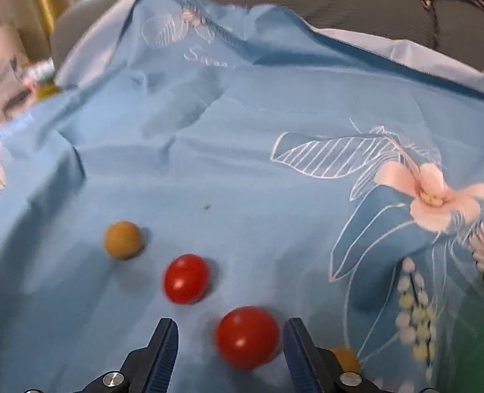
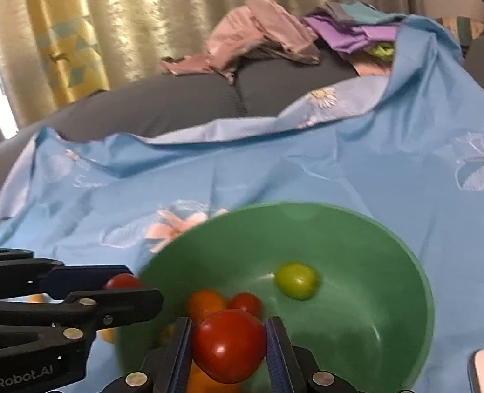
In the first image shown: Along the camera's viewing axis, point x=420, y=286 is five inches out.
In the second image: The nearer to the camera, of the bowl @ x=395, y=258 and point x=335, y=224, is the bowl @ x=395, y=258.
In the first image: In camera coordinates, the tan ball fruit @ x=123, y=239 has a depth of seven inches.
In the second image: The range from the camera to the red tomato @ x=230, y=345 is four inches.
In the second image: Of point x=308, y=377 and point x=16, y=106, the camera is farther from point x=16, y=106.
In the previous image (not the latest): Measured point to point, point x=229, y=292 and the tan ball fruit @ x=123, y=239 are three inches apart.
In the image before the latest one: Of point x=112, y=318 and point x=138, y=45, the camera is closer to point x=112, y=318.
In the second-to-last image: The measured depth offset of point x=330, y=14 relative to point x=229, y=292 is nine inches.
